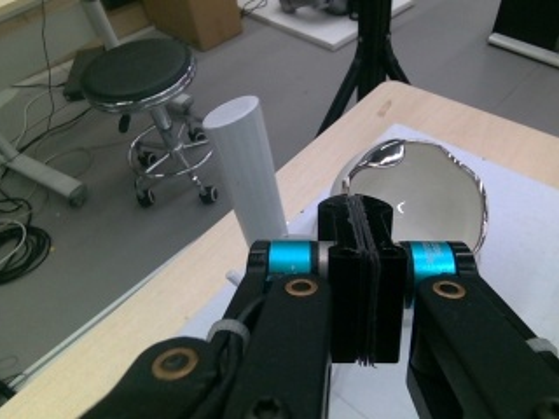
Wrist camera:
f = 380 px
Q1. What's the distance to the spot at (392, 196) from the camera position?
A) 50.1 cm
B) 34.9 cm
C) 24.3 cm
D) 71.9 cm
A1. B)

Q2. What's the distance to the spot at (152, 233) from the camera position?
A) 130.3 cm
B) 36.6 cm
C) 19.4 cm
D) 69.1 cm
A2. A)

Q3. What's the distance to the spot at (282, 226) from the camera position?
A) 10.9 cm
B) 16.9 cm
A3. B)

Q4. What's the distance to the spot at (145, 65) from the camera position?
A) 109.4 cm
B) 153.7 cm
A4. A)

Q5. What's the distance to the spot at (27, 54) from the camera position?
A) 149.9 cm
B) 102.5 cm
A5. A)

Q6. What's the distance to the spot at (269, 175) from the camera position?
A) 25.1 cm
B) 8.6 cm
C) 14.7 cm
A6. C)

